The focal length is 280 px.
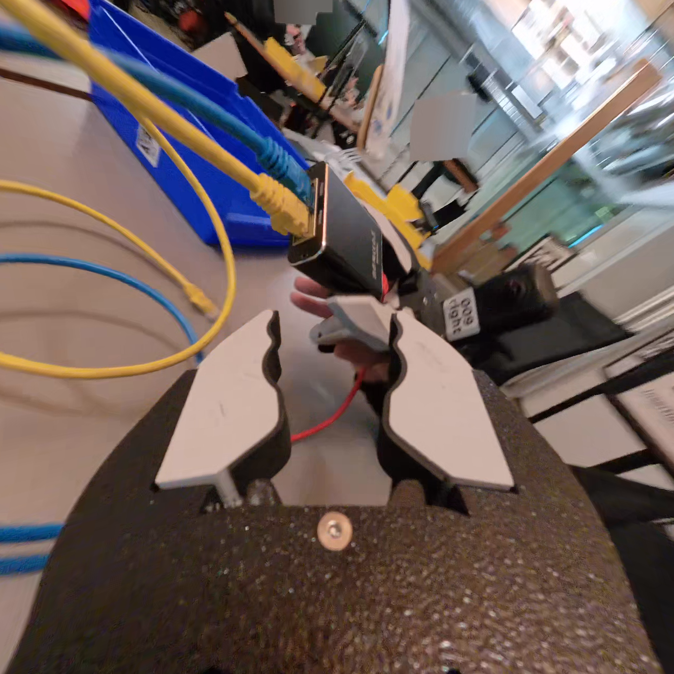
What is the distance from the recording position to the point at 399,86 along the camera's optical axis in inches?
42.21

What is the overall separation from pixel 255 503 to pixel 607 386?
2.544 ft

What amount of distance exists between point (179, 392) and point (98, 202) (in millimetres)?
306

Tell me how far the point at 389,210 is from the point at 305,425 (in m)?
0.72

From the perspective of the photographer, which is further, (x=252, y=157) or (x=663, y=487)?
(x=663, y=487)

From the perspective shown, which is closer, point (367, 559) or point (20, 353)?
point (367, 559)

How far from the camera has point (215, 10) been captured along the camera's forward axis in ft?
8.55

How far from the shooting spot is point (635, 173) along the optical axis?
3.73 m

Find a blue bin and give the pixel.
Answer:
[204, 175]

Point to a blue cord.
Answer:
(284, 167)

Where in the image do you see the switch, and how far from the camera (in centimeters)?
[346, 240], 13.6 centimeters

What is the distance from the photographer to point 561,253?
61.23 inches

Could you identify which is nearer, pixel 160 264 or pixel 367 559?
pixel 367 559

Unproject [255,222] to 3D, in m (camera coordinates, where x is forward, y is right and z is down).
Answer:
(0.340, -0.098, -0.138)

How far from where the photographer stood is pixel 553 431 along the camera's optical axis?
9.433ft

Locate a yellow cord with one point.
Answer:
[281,207]

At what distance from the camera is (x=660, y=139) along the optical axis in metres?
2.83

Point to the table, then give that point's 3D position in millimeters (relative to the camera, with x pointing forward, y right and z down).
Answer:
[91,419], at (170, -148, 50)

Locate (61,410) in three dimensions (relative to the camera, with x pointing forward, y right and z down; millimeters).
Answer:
(164, -160, 43)

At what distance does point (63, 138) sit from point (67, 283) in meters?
0.21

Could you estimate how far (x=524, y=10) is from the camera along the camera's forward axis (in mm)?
3524

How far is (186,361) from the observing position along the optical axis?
232 millimetres
